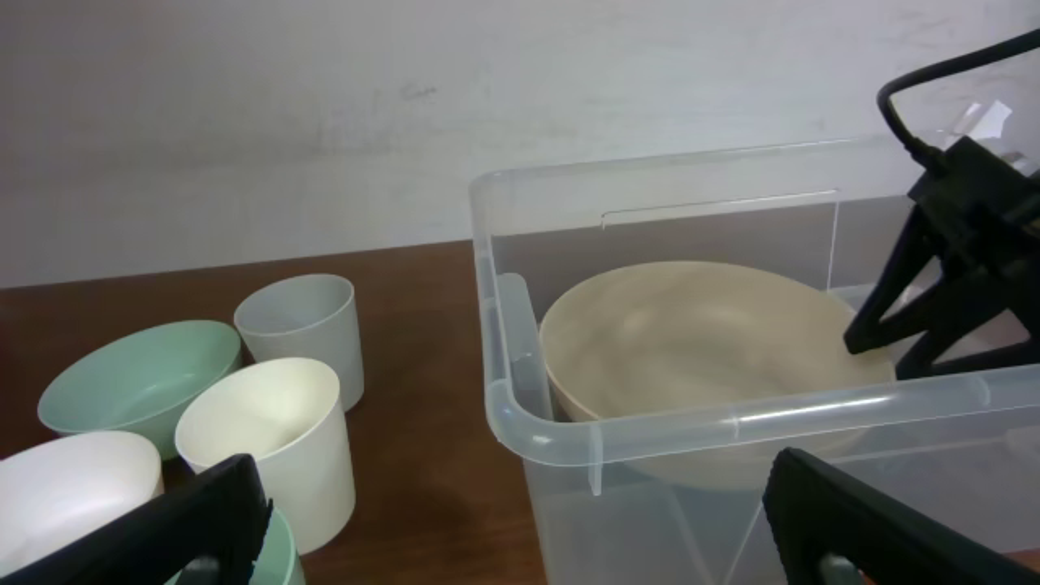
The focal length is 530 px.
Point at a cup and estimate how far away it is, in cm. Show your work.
Location: (316, 330)
Edges: (251, 351), (357, 339)
Apparent size = sqrt((357 - 251)**2 + (351 - 339)**2) = 107 px
True size ~ 6.5 cm
Depth = focal length * true size / apparent size = 530 * 6.5 / 107 = 32.2 cm
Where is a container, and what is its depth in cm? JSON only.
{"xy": [785, 210], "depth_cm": 41.6}
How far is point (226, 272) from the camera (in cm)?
59.3
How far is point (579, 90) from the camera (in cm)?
55.4
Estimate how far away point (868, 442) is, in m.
0.180
